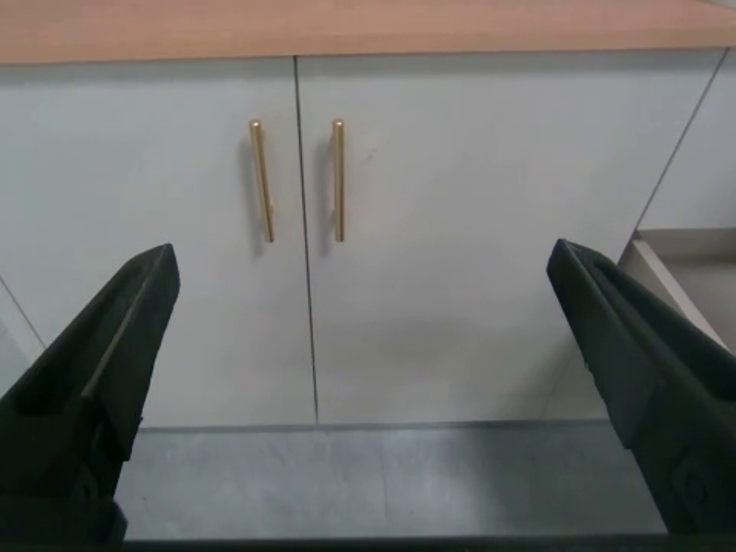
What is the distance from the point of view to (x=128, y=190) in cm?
51.2

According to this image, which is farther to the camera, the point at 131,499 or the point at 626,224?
the point at 131,499

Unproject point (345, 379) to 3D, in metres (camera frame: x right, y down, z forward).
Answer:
(-0.036, 0.162, 0.783)

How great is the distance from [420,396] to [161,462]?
19.84 inches

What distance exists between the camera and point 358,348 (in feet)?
2.39

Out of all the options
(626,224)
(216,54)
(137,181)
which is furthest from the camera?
(626,224)

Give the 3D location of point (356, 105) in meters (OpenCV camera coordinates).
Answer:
(-0.012, -0.160, 0.468)

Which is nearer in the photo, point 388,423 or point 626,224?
point 626,224

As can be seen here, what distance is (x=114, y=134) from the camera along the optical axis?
0.47m

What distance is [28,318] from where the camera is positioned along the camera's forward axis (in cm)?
63.9

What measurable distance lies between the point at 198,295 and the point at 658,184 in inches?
21.80

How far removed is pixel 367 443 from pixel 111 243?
0.62 meters

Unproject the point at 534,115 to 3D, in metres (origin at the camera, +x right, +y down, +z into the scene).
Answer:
(0.159, -0.155, 0.496)

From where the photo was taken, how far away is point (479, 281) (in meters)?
0.65

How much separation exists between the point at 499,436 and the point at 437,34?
31.25 inches

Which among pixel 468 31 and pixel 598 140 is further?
pixel 598 140

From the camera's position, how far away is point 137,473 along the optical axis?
888mm

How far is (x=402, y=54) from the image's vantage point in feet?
1.43

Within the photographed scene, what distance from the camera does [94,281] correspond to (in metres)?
0.60

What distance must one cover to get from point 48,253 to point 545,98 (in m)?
0.57

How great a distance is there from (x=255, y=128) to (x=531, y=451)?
816 mm

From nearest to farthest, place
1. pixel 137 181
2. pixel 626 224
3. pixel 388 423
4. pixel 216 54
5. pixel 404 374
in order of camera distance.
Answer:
pixel 216 54 → pixel 137 181 → pixel 626 224 → pixel 404 374 → pixel 388 423

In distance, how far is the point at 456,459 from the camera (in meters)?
0.96
